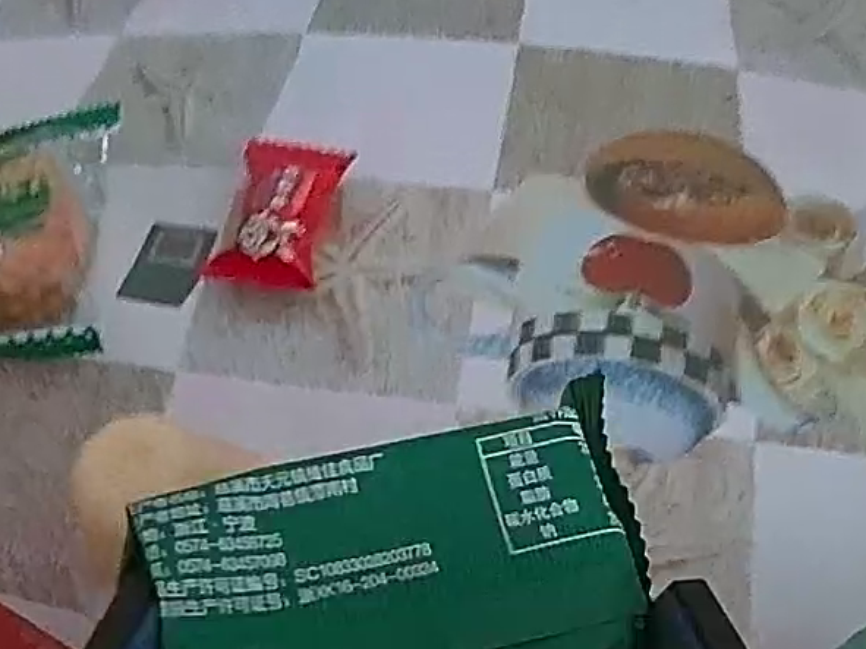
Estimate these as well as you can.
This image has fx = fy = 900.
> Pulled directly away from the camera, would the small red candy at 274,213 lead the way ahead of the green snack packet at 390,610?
Yes.
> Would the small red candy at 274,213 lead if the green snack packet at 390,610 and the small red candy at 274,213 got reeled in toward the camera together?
No.
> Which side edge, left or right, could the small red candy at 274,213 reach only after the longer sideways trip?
Right.
